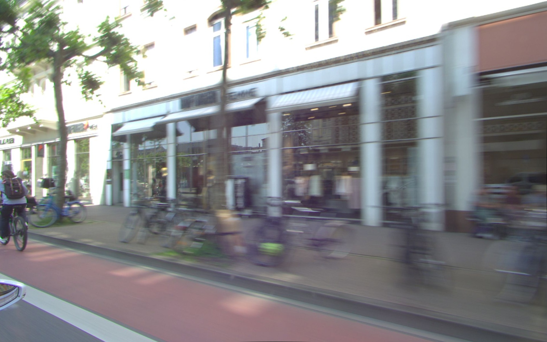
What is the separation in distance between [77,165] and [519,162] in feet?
76.6

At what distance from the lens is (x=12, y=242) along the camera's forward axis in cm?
654

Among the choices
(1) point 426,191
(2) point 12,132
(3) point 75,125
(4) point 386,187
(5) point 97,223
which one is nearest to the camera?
(1) point 426,191

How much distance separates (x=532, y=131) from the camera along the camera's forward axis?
11110mm

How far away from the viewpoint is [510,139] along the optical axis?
11.4 m

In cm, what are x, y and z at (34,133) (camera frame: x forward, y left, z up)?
(2040, 1746, 299)

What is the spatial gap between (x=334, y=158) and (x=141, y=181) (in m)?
12.0

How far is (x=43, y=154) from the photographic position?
19068 millimetres

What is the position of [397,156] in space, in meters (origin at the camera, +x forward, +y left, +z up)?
(18.68, -8.24, 1.26)

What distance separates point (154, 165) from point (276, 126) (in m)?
9.04

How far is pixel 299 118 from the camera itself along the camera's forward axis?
14345mm

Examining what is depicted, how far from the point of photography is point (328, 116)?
14.0m

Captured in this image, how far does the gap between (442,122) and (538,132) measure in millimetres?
6442

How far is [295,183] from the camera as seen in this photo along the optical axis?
10.4 meters

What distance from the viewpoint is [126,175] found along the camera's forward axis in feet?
49.3

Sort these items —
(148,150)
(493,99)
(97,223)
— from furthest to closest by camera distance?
(148,150), (493,99), (97,223)

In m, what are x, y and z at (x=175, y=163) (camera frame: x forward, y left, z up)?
(13.14, 4.62, 0.56)

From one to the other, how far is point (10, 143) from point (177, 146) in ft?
63.8

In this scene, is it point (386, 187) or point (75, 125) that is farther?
point (75, 125)

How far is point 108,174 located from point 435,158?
1595cm

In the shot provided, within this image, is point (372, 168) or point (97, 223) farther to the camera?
point (97, 223)

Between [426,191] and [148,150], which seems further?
[148,150]

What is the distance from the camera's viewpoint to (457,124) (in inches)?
305
